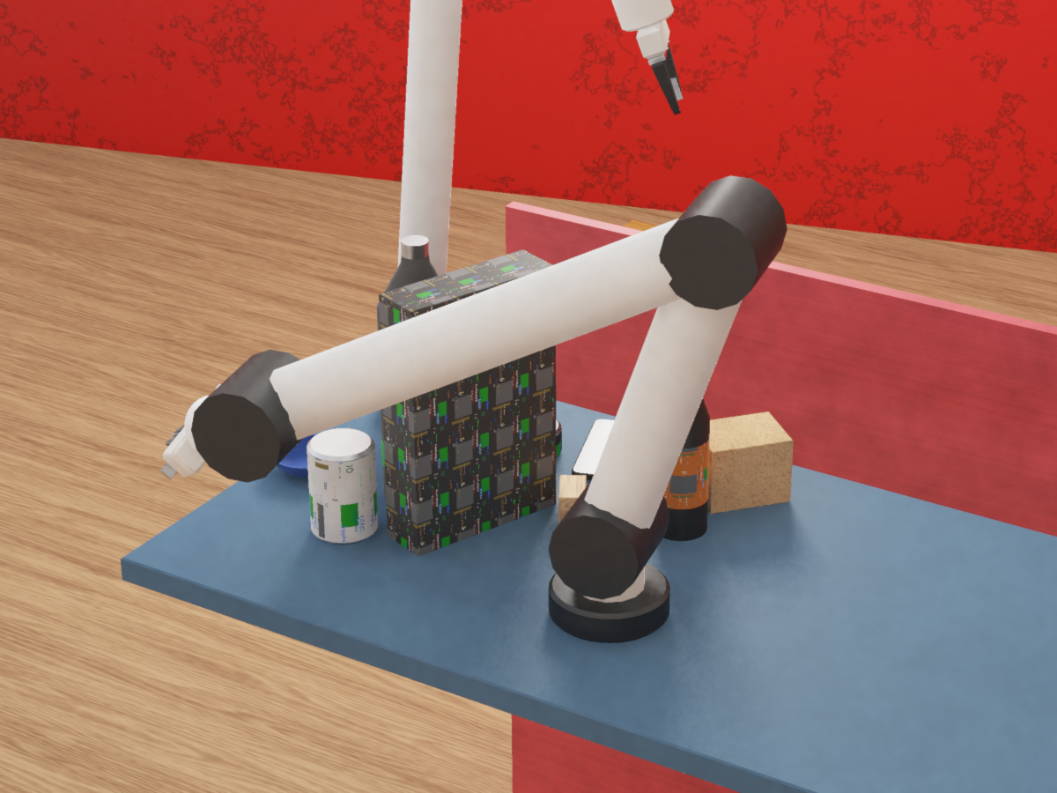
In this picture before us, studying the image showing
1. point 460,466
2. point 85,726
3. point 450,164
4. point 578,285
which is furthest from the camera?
point 85,726

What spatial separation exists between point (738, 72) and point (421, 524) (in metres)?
3.251

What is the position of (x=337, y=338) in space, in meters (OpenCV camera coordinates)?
(-0.404, -0.122, 5.434)

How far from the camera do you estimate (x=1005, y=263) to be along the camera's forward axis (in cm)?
576.2

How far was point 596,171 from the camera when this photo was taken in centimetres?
606.5

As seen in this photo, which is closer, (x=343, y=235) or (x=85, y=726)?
(x=85, y=726)

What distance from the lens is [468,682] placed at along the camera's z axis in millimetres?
2584

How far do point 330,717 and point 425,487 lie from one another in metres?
1.461

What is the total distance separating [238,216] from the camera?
19.828ft

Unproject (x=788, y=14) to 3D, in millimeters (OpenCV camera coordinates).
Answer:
(585, -858, 5757)

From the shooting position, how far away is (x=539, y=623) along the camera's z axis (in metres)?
2.669

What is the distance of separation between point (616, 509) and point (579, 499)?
0.072 m

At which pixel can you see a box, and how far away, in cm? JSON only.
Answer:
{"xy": [469, 427], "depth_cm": 277.2}

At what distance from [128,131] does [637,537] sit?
4048mm

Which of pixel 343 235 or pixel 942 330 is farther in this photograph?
pixel 343 235

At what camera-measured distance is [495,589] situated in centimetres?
273.2

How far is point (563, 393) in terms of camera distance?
11.222 ft

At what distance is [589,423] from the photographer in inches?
121.12
